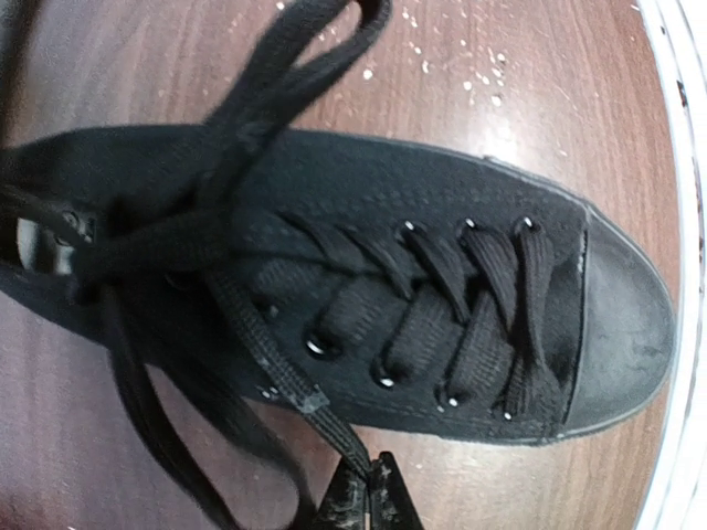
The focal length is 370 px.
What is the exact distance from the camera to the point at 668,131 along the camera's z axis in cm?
13.9

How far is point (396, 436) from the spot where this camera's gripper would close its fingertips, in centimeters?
3.6

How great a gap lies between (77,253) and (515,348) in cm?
10.9

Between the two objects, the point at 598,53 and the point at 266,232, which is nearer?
the point at 266,232

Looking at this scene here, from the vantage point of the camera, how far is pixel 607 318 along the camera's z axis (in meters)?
0.088

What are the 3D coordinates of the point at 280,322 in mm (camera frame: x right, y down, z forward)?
(-17, 10, 75)

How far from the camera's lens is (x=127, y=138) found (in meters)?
0.088

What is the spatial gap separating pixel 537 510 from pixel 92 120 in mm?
262

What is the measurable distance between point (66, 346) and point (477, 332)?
0.159m

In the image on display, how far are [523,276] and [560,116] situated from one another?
3.87 inches

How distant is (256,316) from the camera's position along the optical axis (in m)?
0.074

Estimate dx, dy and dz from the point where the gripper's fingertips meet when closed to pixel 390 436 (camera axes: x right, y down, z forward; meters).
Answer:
(0.009, 0.005, 0.034)

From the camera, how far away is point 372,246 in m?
0.082

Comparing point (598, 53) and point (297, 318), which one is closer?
point (297, 318)

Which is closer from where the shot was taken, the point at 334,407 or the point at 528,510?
the point at 334,407

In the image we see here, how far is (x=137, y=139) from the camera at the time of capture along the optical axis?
0.088 metres

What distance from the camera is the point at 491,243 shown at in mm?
87

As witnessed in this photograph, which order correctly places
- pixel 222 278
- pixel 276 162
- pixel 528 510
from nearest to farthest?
pixel 222 278 < pixel 276 162 < pixel 528 510

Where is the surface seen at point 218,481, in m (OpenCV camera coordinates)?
(-0.057, 0.081, 0.123)

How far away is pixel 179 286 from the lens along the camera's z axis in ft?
0.256

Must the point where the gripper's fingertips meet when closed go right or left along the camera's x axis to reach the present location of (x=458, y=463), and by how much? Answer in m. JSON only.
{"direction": "right", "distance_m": 0.036}

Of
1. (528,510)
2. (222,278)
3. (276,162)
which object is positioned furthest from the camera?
(528,510)

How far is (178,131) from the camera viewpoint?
0.091 m

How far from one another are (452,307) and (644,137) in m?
0.150

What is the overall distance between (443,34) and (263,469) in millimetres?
192

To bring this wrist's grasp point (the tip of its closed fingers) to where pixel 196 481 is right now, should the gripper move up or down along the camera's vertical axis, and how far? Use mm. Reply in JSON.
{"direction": "down", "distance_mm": 28}

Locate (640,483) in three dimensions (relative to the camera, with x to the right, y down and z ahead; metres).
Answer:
(0.139, 0.103, 0.130)
